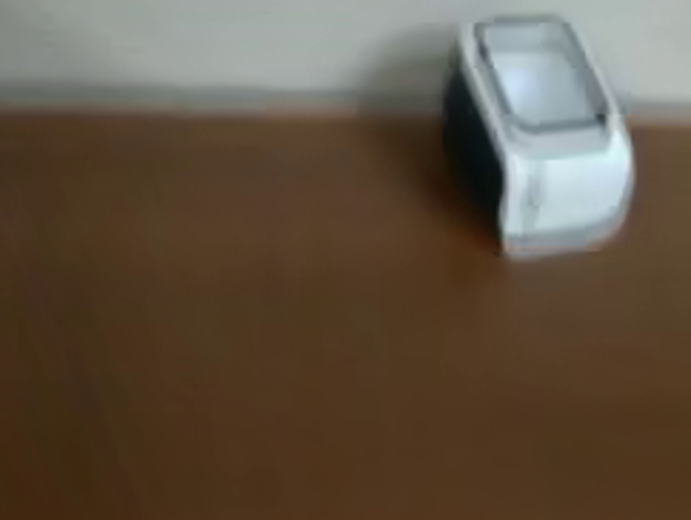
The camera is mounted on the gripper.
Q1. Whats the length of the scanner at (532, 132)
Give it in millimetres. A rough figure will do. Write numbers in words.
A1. One hundred fifty-three millimetres

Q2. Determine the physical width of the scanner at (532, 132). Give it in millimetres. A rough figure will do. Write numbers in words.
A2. One hundred eight millimetres

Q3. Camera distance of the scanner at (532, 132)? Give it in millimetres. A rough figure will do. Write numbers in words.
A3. Five hundred forty-three millimetres

